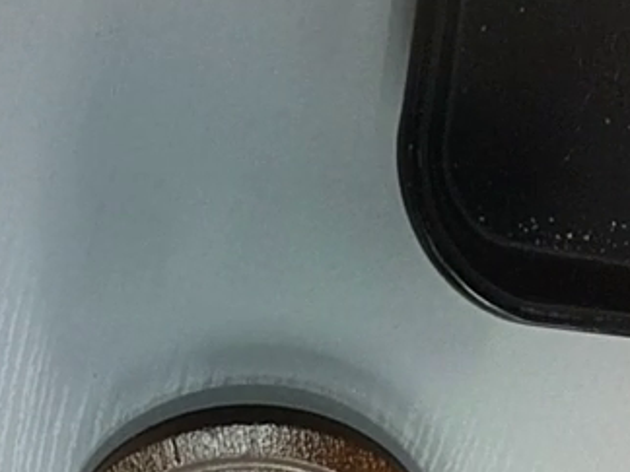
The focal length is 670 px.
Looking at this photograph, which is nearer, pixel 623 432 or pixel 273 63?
pixel 273 63

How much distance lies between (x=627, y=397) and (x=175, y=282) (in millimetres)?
131

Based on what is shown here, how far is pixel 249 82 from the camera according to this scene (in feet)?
0.52

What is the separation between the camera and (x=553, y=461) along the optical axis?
0.582ft

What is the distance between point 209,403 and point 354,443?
0.04 metres

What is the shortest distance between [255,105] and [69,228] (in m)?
0.06

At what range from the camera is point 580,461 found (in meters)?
0.18

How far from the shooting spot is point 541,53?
6.37 inches

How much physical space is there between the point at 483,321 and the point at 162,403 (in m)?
0.09

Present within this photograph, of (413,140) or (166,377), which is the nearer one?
(413,140)

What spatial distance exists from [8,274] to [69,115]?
0.04m

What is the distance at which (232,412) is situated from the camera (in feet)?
0.53

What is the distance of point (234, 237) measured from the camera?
161 mm

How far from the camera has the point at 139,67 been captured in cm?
15.4

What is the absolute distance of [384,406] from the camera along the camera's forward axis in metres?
0.17

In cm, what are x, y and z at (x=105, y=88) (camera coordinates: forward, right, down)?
(15.4, -5.0, -3.6)

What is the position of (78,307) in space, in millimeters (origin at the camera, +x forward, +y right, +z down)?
(159, -59, 18)

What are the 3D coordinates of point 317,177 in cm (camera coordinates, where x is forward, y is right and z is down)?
(16.2, 0.1, -1.4)

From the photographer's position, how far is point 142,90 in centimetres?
15.5

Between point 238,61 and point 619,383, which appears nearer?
point 238,61

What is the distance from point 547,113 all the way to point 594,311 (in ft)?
0.17
